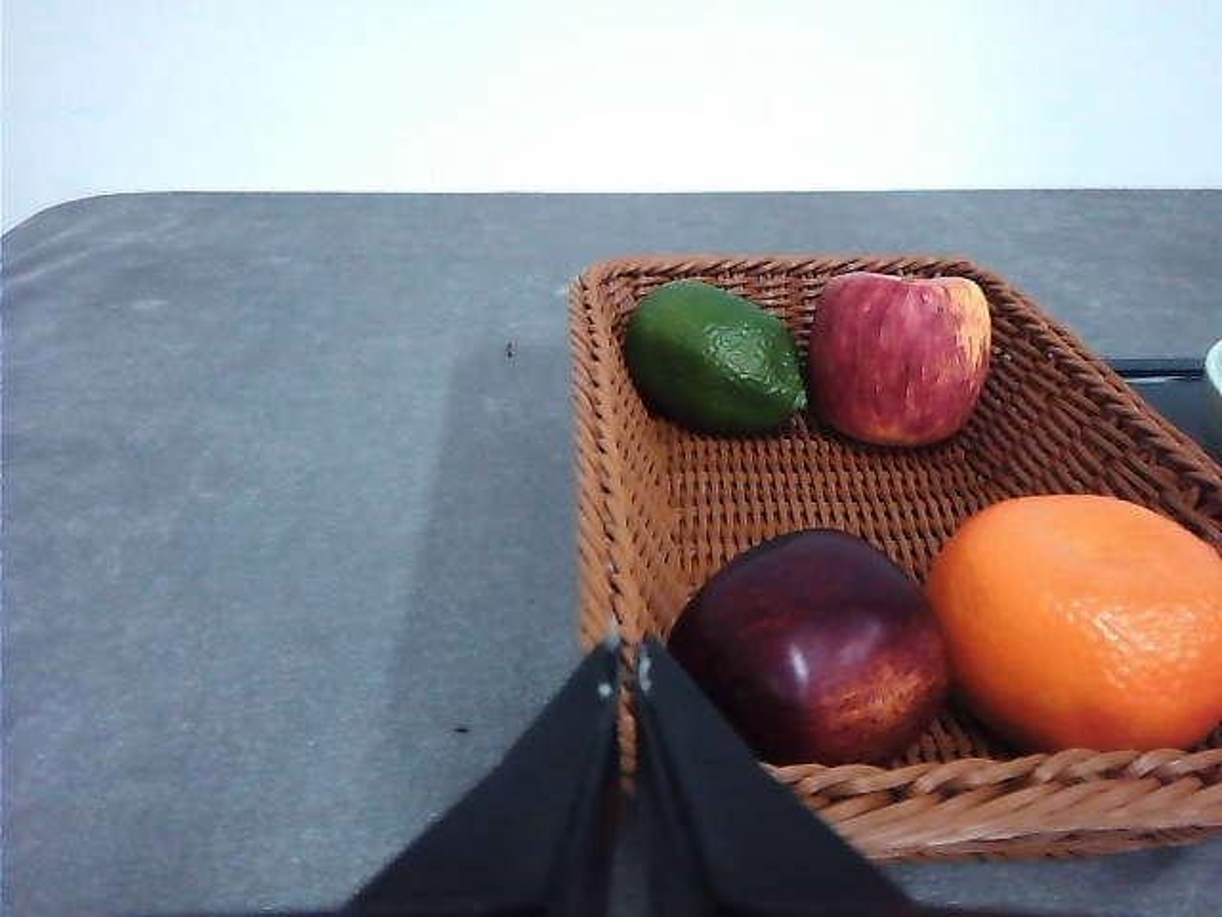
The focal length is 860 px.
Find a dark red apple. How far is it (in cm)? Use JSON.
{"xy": [812, 639], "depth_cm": 19.8}
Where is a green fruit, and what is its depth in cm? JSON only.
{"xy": [711, 358], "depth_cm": 34.8}
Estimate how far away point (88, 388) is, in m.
0.421
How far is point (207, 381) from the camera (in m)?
0.430
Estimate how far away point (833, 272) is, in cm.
40.8
